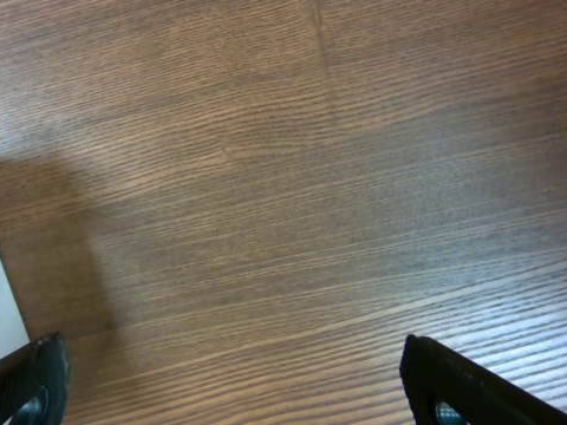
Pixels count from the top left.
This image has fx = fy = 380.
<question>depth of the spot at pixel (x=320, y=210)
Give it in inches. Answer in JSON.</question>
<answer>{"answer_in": 10.1}</answer>
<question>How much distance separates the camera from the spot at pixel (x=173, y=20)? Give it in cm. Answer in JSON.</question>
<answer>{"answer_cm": 23.6}</answer>
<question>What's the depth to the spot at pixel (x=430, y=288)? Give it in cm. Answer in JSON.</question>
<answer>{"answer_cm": 27.1}</answer>
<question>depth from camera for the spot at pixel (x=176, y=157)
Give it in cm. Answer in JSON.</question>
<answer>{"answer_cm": 24.4}</answer>
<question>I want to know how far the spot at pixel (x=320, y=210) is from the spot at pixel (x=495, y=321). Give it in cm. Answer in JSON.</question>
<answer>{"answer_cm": 14.5}</answer>
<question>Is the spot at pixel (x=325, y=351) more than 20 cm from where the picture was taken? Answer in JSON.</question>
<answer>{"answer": true}</answer>
